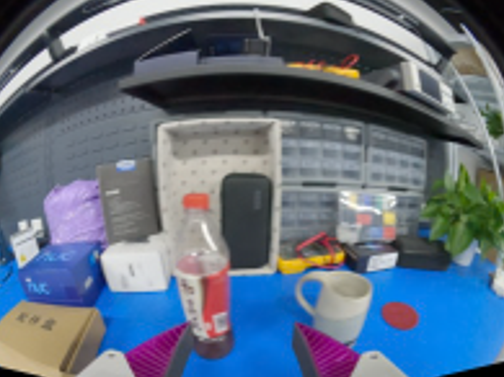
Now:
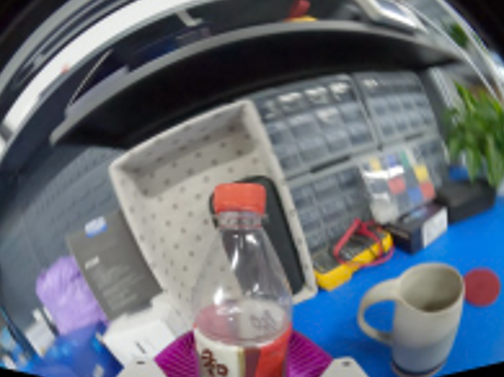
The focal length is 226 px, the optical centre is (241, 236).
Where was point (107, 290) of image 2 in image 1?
[116, 218]
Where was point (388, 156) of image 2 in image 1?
[367, 195]
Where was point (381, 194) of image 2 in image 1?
[348, 221]
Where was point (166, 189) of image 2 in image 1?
[192, 157]
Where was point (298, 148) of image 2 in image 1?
[300, 164]
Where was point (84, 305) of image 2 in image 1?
[88, 225]
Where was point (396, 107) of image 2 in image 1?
[393, 161]
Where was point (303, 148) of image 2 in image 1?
[303, 166]
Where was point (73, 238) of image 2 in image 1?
[104, 169]
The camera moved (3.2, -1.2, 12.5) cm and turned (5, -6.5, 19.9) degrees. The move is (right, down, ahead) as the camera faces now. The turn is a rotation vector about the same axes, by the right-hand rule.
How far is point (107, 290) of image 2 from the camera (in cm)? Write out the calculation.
In image 1: (116, 218)
Lens distortion: too large to triangulate
Estimated depth ≈ 37.1 cm
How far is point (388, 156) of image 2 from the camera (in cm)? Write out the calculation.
In image 1: (367, 195)
Lens distortion: too large to triangulate
Estimated depth ≈ 37.6 cm
